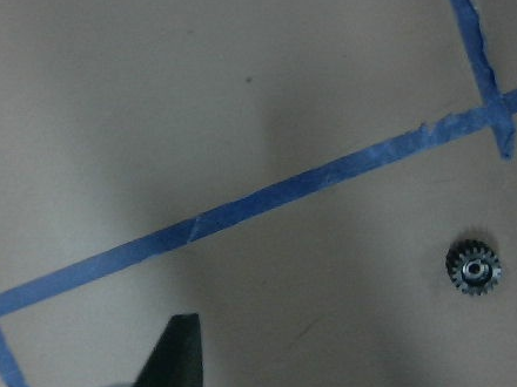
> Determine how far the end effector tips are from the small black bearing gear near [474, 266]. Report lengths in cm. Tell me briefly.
Right now, the small black bearing gear near [474, 266] is 9.6 cm from the gripper tips.
